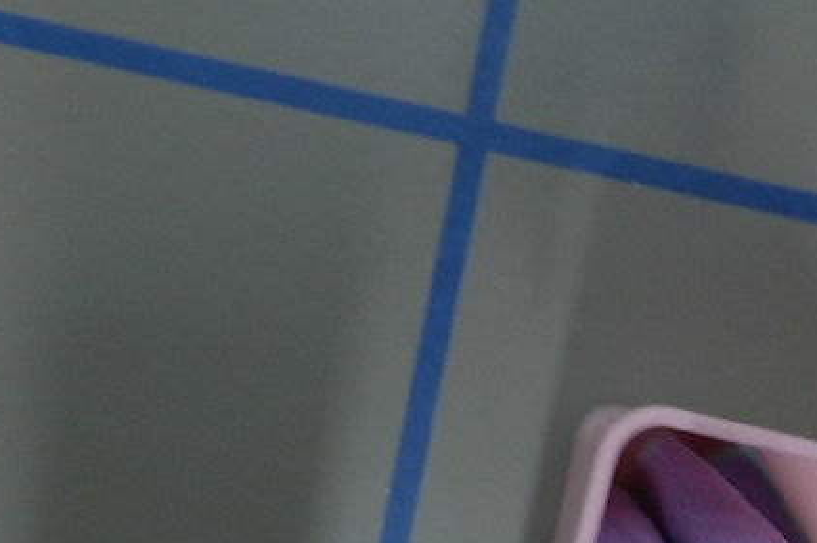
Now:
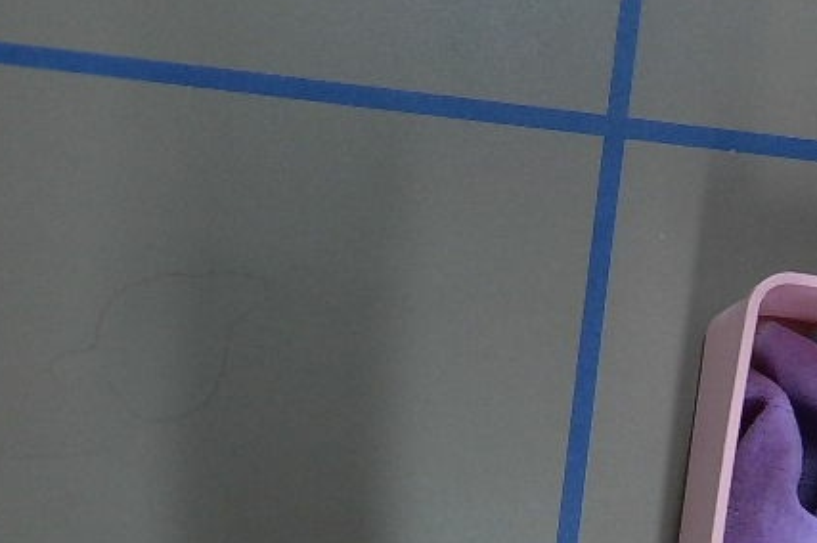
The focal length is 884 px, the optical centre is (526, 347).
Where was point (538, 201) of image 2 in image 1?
[359, 228]
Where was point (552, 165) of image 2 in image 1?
[383, 178]
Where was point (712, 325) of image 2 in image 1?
[581, 430]
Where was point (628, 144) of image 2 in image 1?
[490, 158]
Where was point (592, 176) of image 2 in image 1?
[438, 200]
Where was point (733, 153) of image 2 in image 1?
[640, 188]
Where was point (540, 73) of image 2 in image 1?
[378, 45]
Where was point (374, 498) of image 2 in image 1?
out of view
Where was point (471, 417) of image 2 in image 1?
[236, 523]
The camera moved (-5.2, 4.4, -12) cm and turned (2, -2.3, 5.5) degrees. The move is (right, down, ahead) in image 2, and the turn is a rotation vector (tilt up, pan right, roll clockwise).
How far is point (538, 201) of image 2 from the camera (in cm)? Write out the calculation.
Same point in image 1: (359, 228)
Lens distortion: small
Without the rotation = (359, 228) rotated by (-2, 2.3, -5.5) degrees = (387, 275)
Parallax in x = 387 − 538 = -151 px
Pixels from centre = 387 − 526 = -139 px
Depth = (focal length × move right − pixels from centre × move ahead) ÷ parallax = (884 × (-5.2) − (-139) × (-12)) ÷ (-151) = (-4596.8 − 1668) ÷ (-151) = -6264.8 ÷ (-151) = 41.5 cm
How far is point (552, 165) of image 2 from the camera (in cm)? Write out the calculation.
Same point in image 1: (383, 178)
Lens distortion: small
Without the rotation = (383, 178) rotated by (-2, 2.3, -5.5) degrees = (406, 223)
Parallax in x = 406 − 552 = -146 px
Pixels from centre = 406 − 526 = -120 px
Depth = (focal length × move right − pixels from centre × move ahead) ÷ parallax = (884 × (-5.2) − (-120) × (-12)) ÷ (-146) = (-4596.8 − 1440) ÷ (-146) = -6036.8 ÷ (-146) = 41.3 cm
